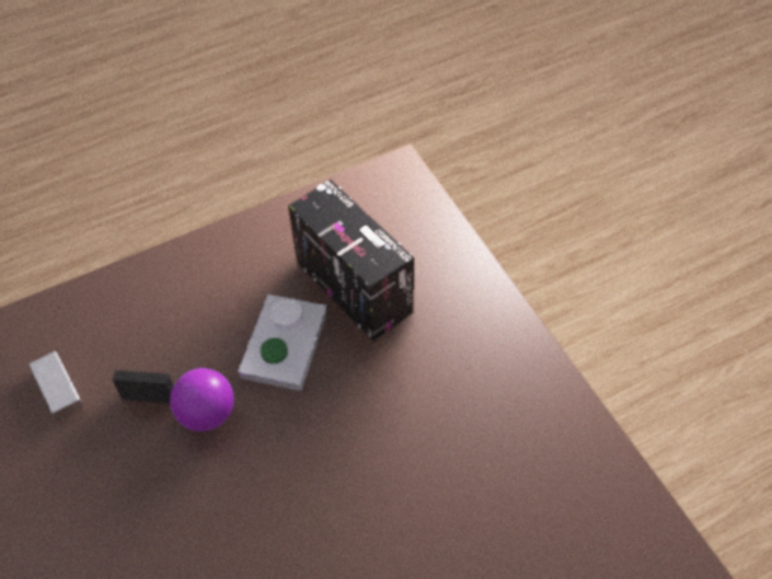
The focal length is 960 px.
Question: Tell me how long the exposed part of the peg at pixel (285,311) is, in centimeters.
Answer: 1 cm

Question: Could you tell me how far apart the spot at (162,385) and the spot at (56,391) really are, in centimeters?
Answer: 12 cm

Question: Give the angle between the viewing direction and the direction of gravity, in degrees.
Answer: 35°

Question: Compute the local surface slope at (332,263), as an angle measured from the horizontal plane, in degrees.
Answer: 89°

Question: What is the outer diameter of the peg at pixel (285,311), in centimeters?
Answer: 4 cm

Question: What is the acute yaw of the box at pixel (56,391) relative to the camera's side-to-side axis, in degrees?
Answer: 58°

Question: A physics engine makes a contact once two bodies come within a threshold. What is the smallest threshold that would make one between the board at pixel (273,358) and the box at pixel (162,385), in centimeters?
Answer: 7 cm

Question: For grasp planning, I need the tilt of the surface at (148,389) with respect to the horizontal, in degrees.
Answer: 89°

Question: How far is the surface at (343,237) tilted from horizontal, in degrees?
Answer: 0°

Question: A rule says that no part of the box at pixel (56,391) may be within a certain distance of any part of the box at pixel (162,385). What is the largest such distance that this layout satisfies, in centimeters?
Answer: 4 cm

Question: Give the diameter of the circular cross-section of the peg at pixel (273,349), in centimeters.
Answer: 3 cm

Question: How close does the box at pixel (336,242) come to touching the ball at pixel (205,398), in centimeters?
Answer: 17 cm

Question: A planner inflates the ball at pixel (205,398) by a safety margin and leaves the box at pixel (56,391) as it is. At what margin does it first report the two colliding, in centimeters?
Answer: 11 cm

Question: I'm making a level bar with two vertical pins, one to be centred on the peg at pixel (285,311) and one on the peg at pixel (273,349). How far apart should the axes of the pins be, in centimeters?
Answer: 5 cm

